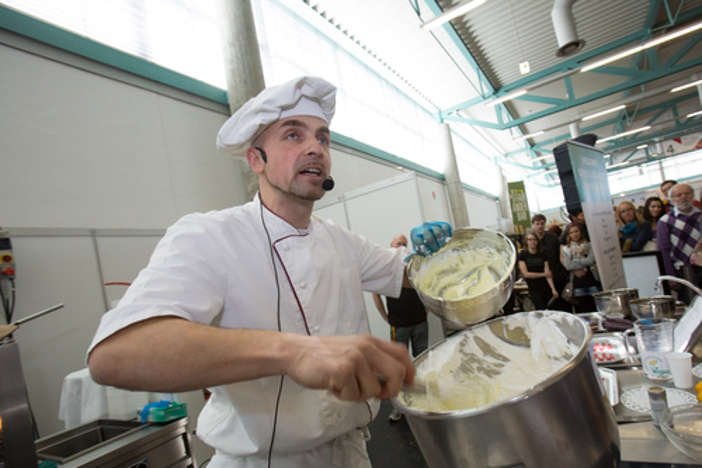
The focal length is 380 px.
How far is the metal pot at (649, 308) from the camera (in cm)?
168.5
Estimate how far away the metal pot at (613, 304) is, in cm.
204.3
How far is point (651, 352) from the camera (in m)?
1.331
